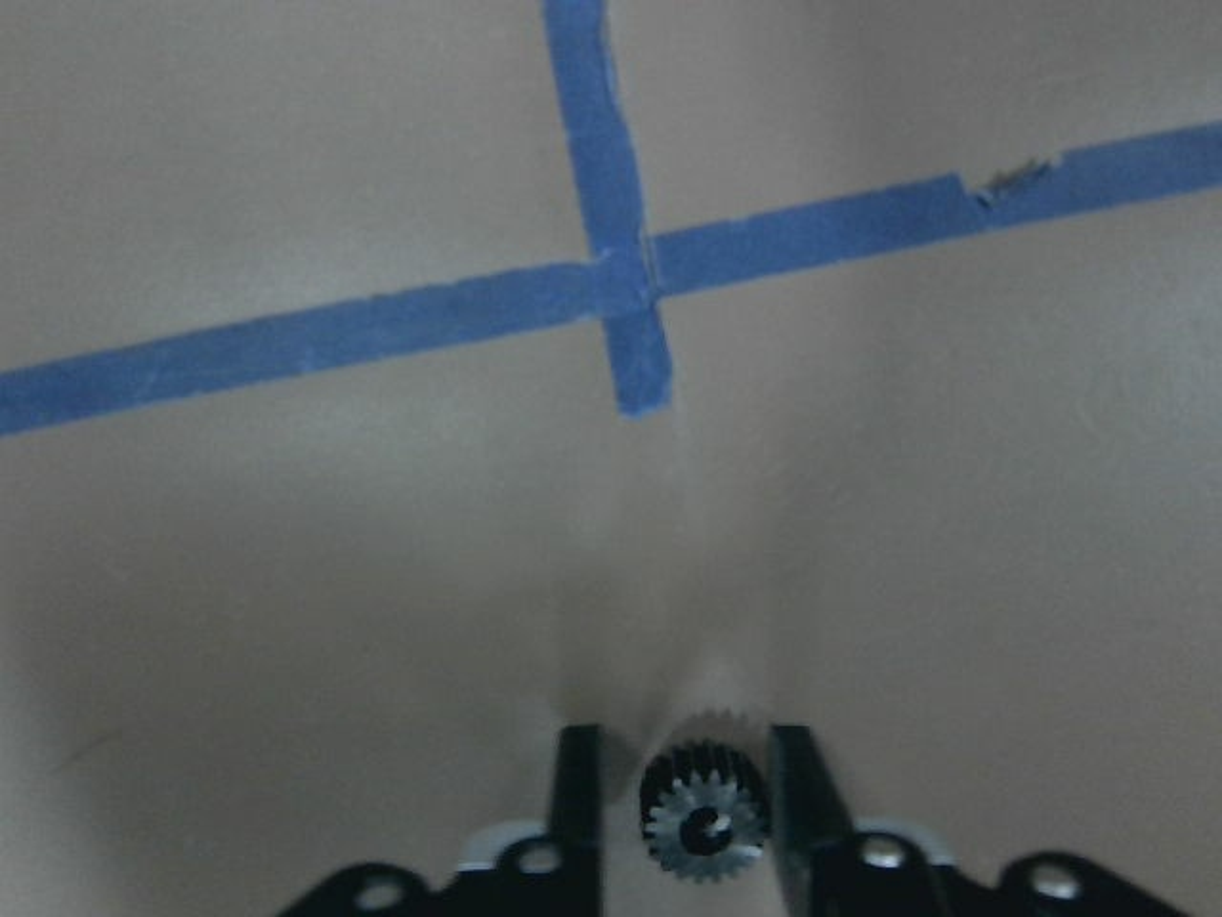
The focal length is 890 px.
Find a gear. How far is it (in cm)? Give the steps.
Position in the image: (701, 791)
Edges: (697, 744), (709, 877)
Size in the image = sqrt((709 - 697)^2 + (877 - 744)^2) = 134 px
Physical size ≈ 2.3 cm
Distance from the camera = focal length * physical size / size in the image = 890 * 2.3 / 134 = 15.3 cm
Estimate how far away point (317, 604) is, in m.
0.152
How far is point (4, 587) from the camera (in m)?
0.150
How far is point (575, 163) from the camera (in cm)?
13.8
